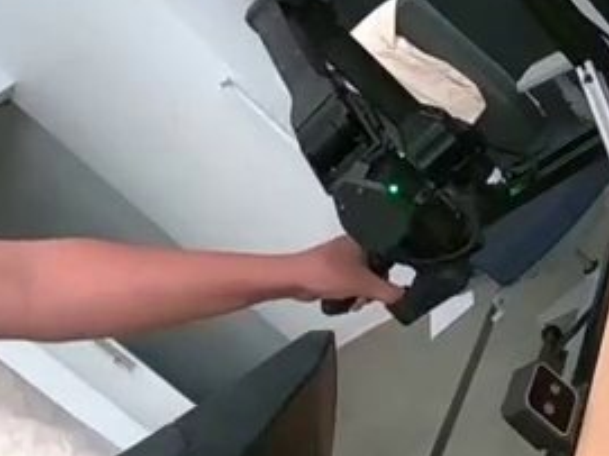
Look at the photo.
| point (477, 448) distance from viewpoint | 2.26m |
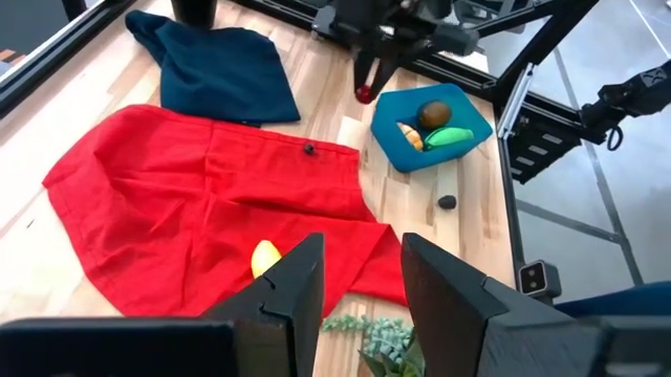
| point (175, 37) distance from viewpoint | 0.54m |
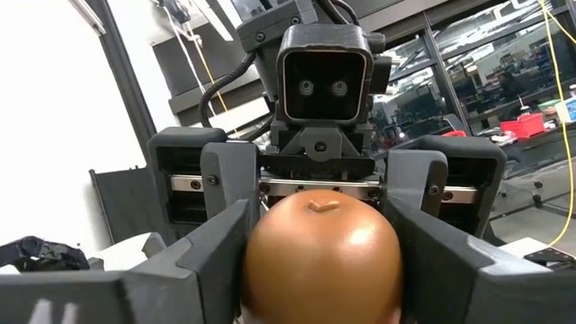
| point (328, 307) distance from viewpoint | 0.07m |
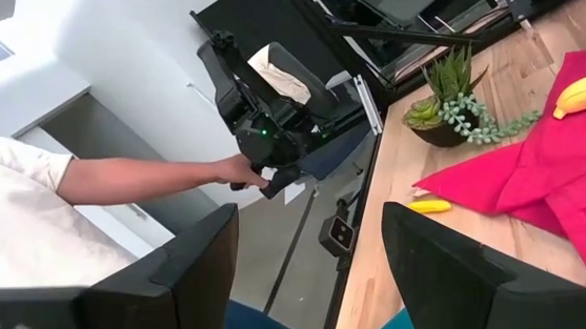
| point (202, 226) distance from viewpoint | 0.09m |
